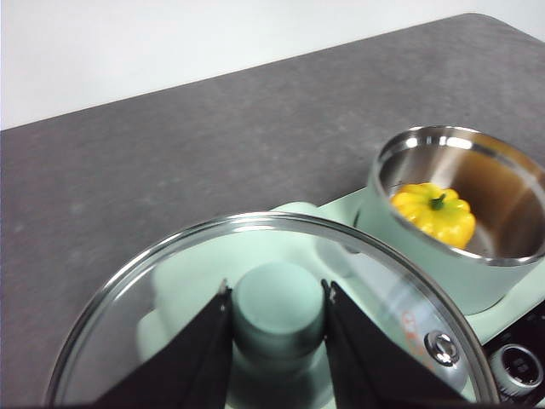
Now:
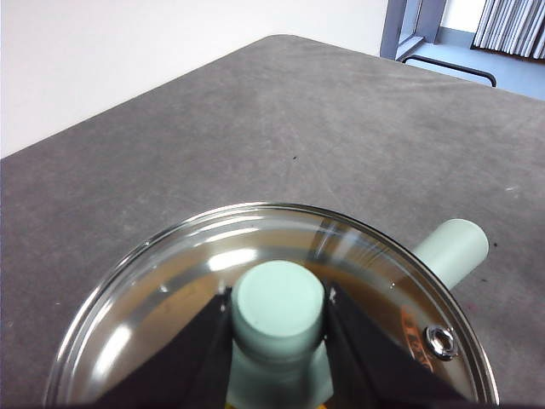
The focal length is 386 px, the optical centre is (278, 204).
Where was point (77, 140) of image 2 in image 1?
[312, 63]
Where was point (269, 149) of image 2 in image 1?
[448, 103]
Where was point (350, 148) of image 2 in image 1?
[514, 119]
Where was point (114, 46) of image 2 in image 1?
[355, 0]
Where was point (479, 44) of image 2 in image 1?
out of view
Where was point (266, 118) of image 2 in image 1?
[450, 80]
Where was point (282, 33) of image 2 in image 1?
[480, 12]
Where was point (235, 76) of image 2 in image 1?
[432, 41]
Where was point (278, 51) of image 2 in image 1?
[473, 28]
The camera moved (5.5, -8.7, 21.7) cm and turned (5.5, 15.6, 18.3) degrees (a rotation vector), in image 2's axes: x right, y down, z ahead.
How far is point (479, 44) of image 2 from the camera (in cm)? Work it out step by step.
In image 1: out of view, so can't triangulate
Depth ~ 286.9 cm
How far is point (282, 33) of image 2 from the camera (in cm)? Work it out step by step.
In image 1: (480, 12)
Lens distortion: small
Without the rotation = (480, 12) rotated by (-5.5, -15.6, -18.3) degrees = (301, 37)
Disparity in x = 301 - 282 = 19 px
Pixels from centre = 301 - 278 = 23 px
Depth = (focal length * move right - pixels from centre * move ahead) / disparity = (386 * 5.5 - 23 * 21.7) / 19 = (2123 - 499.1) / 19 = 1623.9 / 19 = 85.5 cm
